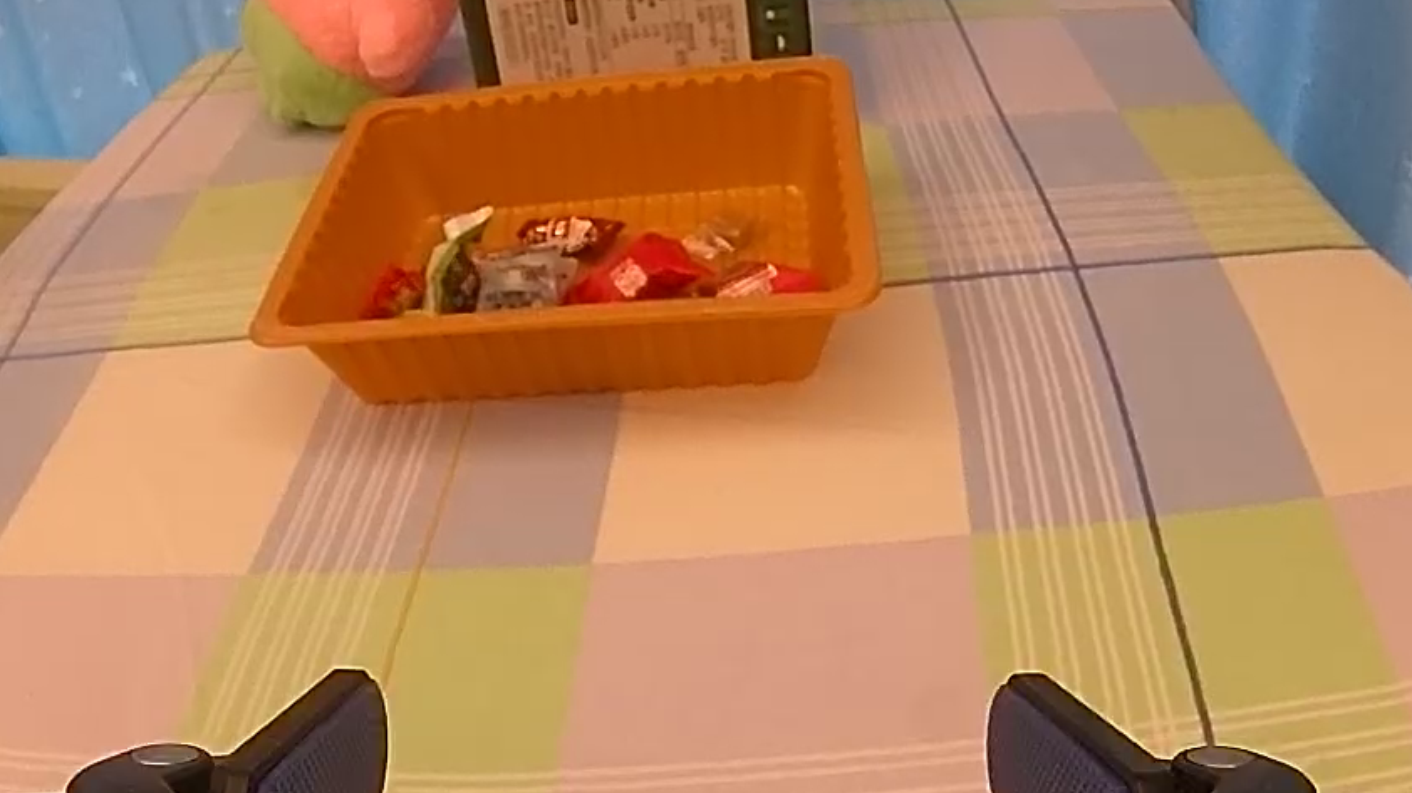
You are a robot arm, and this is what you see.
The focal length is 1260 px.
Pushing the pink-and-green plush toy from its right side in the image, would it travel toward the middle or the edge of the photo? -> The edge
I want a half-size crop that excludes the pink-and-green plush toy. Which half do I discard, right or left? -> Left
